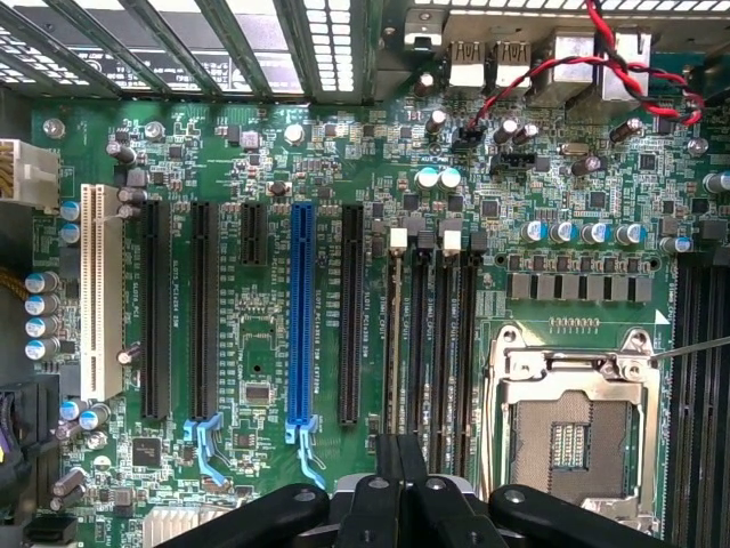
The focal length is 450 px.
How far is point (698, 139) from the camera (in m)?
0.190
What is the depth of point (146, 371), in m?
0.185
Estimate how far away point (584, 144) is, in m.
0.190
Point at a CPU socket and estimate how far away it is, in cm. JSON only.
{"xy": [570, 424], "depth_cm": 19.4}
